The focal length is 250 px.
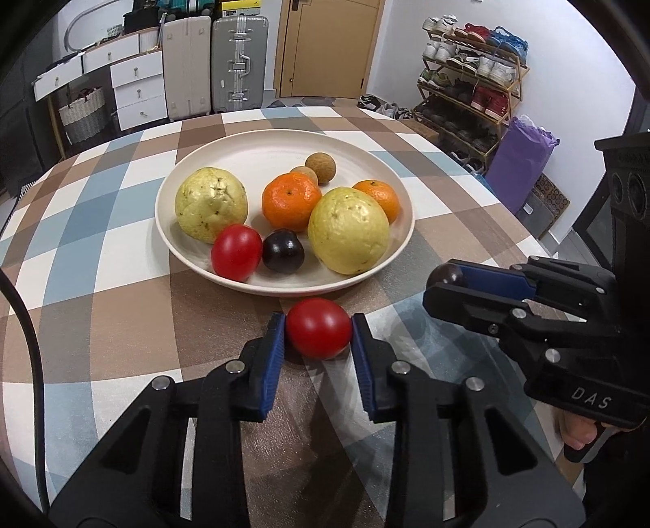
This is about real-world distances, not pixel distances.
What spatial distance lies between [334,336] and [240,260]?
61 millimetres

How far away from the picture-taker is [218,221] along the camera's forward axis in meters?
0.132

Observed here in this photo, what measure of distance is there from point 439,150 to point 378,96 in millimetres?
2272

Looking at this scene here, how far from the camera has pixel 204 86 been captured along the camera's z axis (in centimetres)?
118.9

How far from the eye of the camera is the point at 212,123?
31.0cm

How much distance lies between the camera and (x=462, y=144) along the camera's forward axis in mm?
1257

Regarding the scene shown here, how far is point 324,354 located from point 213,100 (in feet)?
5.593

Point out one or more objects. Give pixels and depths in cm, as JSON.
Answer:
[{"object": "dark plum", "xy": [445, 275], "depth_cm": 11.8}, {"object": "red tomato", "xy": [318, 334], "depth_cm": 10.4}, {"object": "purple bag", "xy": [519, 163], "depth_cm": 90.4}, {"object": "shoe rack", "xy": [466, 94], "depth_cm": 107.0}, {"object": "white plate", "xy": [284, 146], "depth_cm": 24.5}]

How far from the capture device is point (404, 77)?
5.491 ft

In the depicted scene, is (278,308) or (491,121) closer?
(278,308)

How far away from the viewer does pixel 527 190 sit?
947 mm

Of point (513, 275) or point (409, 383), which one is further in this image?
point (513, 275)

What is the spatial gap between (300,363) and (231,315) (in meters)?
0.047

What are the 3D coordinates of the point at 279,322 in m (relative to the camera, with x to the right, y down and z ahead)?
(-0.018, 0.032, 0.112)

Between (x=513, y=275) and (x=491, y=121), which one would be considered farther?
(x=491, y=121)

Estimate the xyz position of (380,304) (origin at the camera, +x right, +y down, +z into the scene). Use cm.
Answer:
(4.0, 3.2, 15.2)

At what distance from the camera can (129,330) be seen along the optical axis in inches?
4.48

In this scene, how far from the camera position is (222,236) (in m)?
0.125
